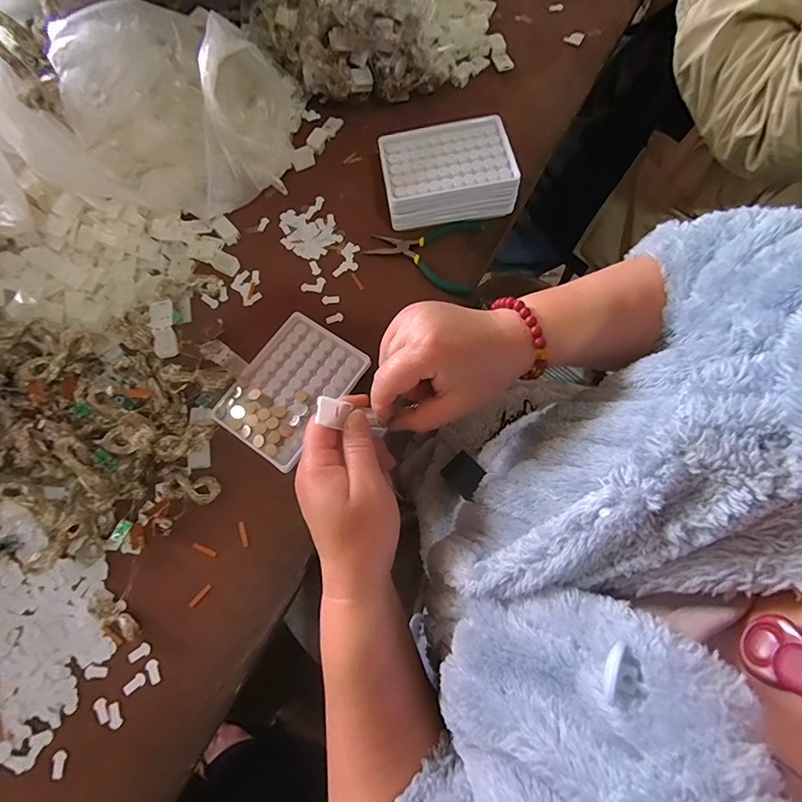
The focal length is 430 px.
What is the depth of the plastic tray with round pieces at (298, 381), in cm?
40.8
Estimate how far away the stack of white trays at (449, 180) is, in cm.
45.6
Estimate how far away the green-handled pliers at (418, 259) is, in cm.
45.0
